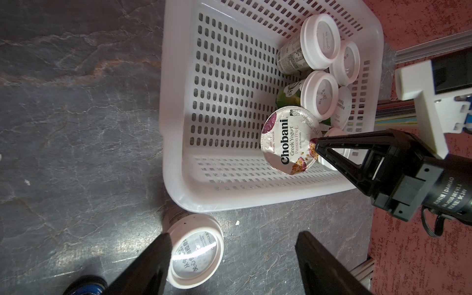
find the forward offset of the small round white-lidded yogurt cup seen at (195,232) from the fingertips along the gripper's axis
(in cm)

Roughly 5.3 centimetres.

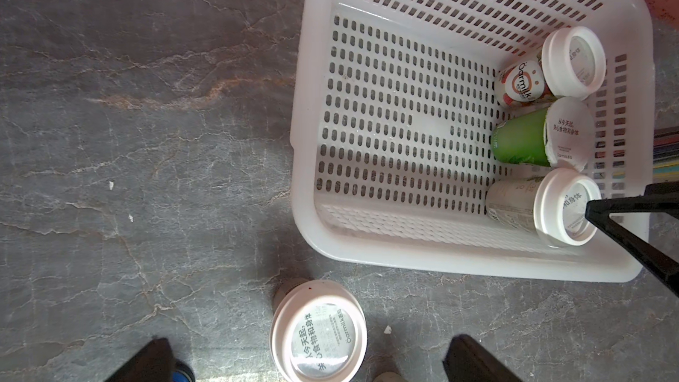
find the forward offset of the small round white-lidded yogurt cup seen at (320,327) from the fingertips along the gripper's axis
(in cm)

Roughly 8.5 centimetres.

